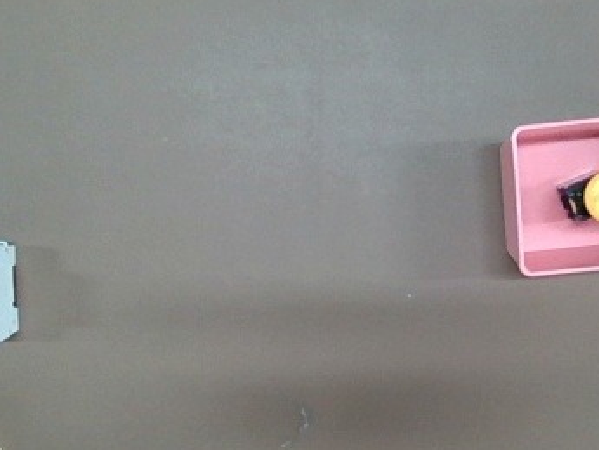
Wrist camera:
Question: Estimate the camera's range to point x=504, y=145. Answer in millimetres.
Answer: Depth: 526 mm.

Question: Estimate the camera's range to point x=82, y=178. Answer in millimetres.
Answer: Depth: 564 mm.

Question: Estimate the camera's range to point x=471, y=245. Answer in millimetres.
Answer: Depth: 550 mm.

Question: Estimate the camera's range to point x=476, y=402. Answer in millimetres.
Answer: Depth: 558 mm.

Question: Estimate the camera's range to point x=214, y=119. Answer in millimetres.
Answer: Depth: 555 mm.

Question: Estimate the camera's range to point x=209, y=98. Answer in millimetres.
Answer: Depth: 554 mm.

